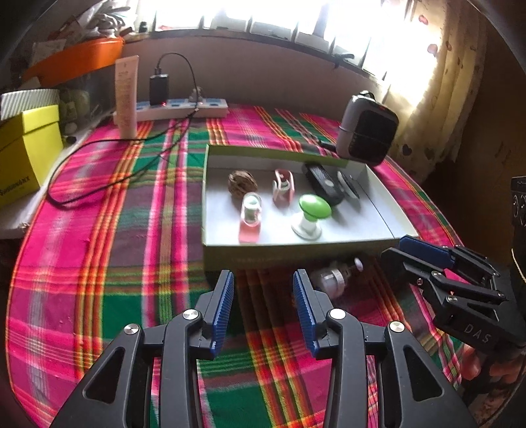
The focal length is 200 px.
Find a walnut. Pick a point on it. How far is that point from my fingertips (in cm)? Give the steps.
Where the fingertips would meet: pixel (262, 276), depth ~ 13.1 cm
Walnut: pixel (242, 183), depth ~ 20.4 cm
Ahead = object depth - fingertip depth = 20.4 - 13.1 = 7.3 cm
Right of the fingertips ~ -2.1 cm
Down from the fingertips ~ -7.6 cm
Distance = sqrt(ahead**2 + right**2 + down**2) = sqrt(7.3**2 + (-2.1)**2 + (-7.6)**2) = 10.7 cm
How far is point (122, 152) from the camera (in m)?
0.242
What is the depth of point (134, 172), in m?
0.208
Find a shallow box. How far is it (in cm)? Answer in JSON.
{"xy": [371, 223], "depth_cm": 24.3}
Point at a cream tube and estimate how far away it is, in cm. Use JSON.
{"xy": [127, 74], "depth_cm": 19.1}
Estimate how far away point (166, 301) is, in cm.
13.3
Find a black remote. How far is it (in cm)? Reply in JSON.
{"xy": [325, 188], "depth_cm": 23.2}
